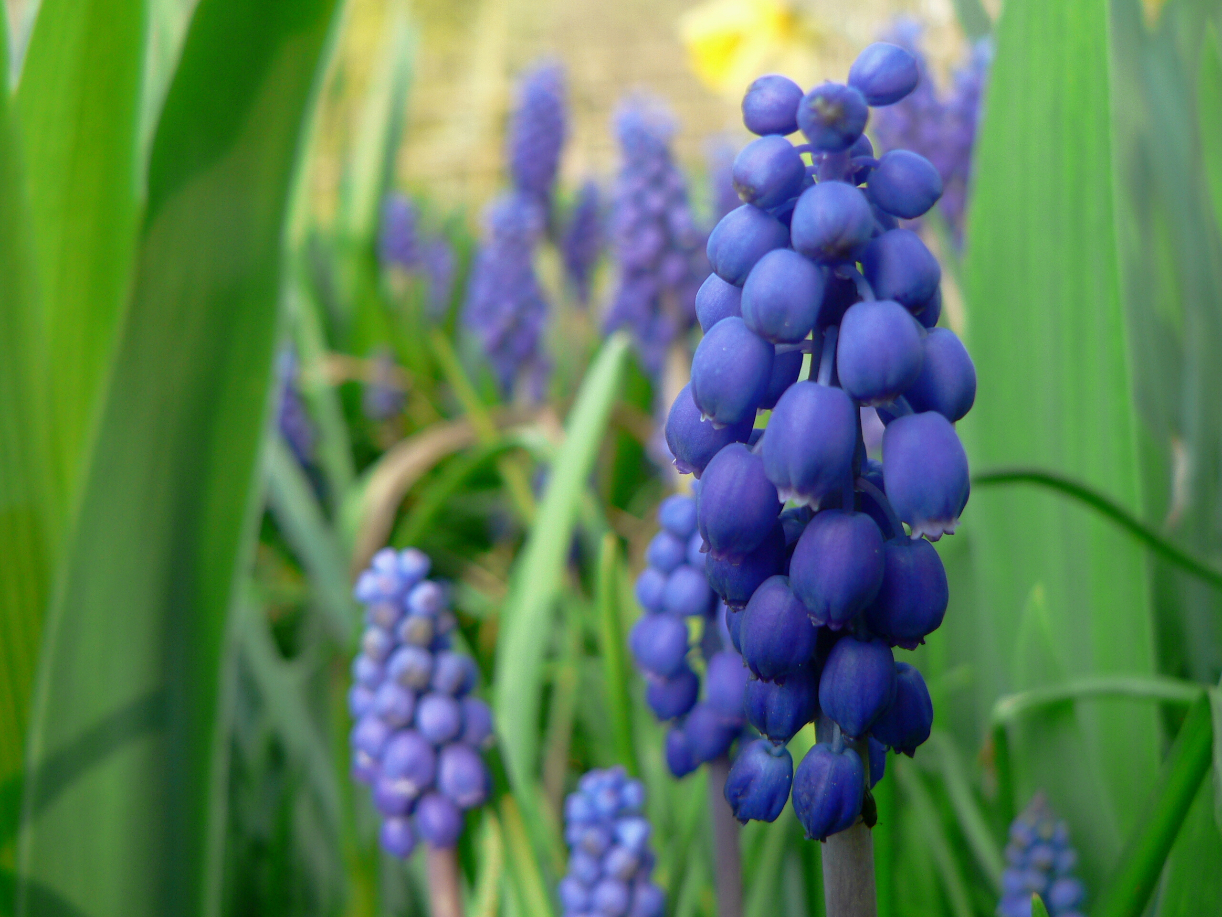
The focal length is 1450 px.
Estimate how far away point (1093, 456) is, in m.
0.157
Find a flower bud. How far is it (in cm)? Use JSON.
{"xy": [810, 443], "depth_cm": 9.1}
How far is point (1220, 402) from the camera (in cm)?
17.4
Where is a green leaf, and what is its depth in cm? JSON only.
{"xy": [550, 565], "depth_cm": 17.0}
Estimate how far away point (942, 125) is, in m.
0.243
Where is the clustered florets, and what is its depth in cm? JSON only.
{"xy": [813, 459], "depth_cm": 9.1}
